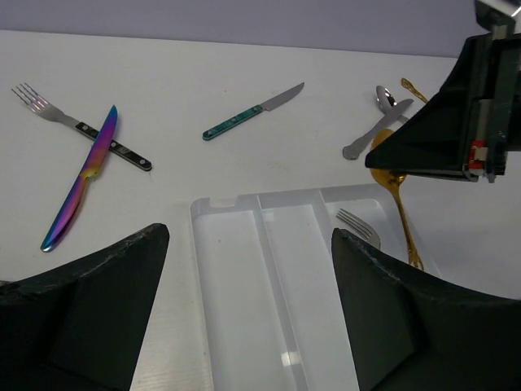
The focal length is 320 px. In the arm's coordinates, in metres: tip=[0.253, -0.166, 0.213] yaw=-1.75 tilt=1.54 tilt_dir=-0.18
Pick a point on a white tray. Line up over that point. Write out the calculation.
White tray: at (228, 276)
Spot straight below the gripper: (209, 339)
Offset right in the picture ≈ 0.014 m
Offset up in the picture ≈ 0.065 m
Picture right, in the arm's axes = (cos(yaw), sin(yaw)) = (cos(-1.75), sin(-1.75)) = (-0.178, -0.984)
Picture up, in the arm's axes = (-sin(yaw), cos(yaw)) = (0.984, -0.178)
Move = offset right · picture right + offset up · picture up = 0.014 · (-0.178, -0.984) + 0.065 · (0.984, -0.178) = (0.061, -0.025) m
New position = tip + move = (0.253, -0.166) + (0.061, -0.025) = (0.314, -0.191) m
Length of the move = √(0.061² + (-0.025)²) = 0.066 m
Lined up before the move (within 0.02 m)? 0.066 ≥ 0.02, so no
